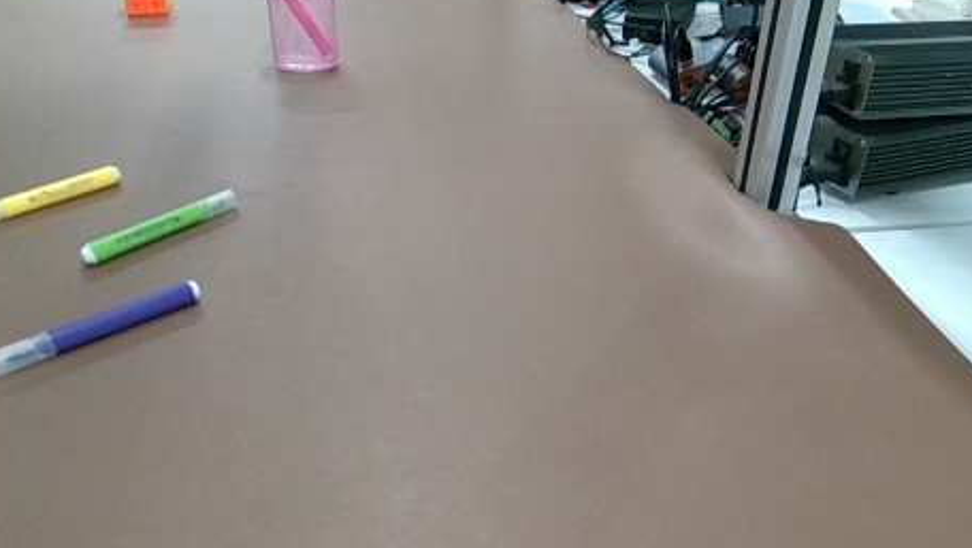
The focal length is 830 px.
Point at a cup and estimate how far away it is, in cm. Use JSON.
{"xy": [303, 24], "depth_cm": 97.0}
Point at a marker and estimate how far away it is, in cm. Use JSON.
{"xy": [114, 320], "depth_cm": 51.8}
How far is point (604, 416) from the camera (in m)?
0.462
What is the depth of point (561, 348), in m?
0.518
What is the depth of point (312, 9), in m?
0.969
